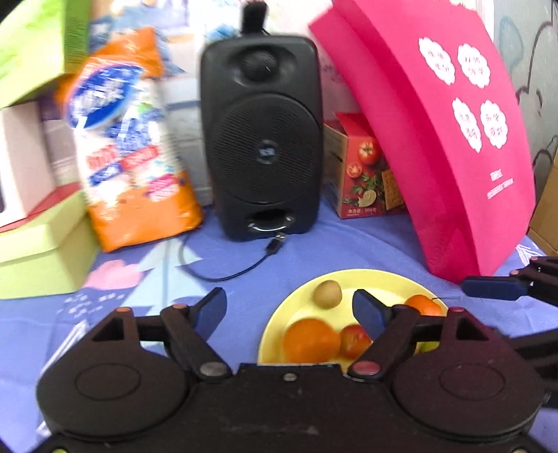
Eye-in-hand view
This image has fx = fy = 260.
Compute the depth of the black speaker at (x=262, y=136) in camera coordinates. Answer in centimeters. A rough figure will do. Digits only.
24
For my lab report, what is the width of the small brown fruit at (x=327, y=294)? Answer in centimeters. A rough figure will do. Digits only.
3
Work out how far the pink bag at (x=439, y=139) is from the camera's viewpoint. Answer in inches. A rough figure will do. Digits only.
8
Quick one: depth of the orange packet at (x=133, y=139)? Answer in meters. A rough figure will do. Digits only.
0.25
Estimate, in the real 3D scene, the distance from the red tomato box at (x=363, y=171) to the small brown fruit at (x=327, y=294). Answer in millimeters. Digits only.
163
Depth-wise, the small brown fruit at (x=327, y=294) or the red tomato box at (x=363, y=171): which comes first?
small brown fruit
